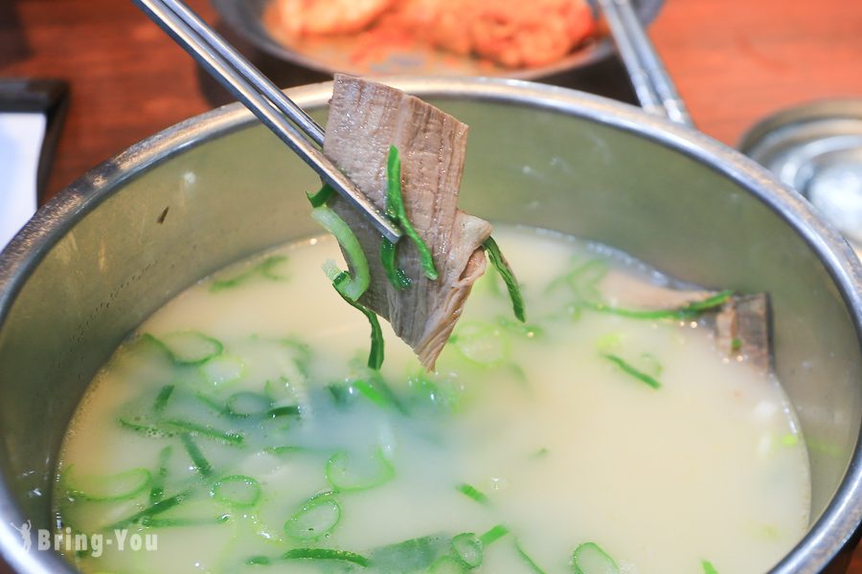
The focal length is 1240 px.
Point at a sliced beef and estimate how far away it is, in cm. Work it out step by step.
Pixel: (424, 204)
Edges: (375, 83), (433, 364)
Apparent size = √((433 − 375)² + (364 − 83)²) = 287 px
Physical size ≈ 6.8 cm
Depth = focal length × physical size ÷ apparent size = 1240 × 6.8 ÷ 287 = 29.4 cm
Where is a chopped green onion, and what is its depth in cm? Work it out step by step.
Pixel: (668, 312)
Edges: (593, 310), (731, 297)
Apparent size = √((731 − 593)² + (310 − 297)²) = 139 px
Physical size ≈ 4.2 cm
Depth = focal length × physical size ÷ apparent size = 1240 × 4.2 ÷ 139 = 37.5 cm
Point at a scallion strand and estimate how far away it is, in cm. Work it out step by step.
Pixel: (401, 212)
Edges: (389, 146), (432, 280)
Apparent size = √((432 − 389)² + (280 − 146)²) = 141 px
Physical size ≈ 3.3 cm
Depth = focal length × physical size ÷ apparent size = 1240 × 3.3 ÷ 141 = 29.0 cm
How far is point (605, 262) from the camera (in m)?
0.401
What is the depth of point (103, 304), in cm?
34.5
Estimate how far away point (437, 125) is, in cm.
29.6
